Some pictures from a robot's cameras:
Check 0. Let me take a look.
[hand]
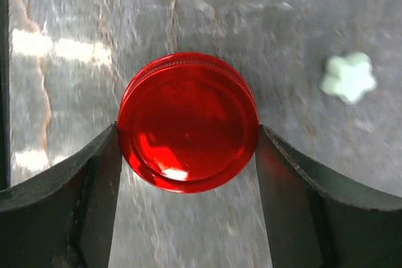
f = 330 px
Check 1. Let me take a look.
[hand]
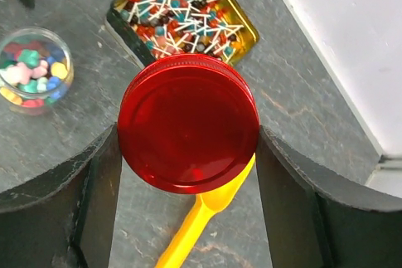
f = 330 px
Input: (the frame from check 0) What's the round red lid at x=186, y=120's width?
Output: about 6.1 cm
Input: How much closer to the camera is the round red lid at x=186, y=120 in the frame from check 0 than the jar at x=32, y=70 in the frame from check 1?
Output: 20.7 cm
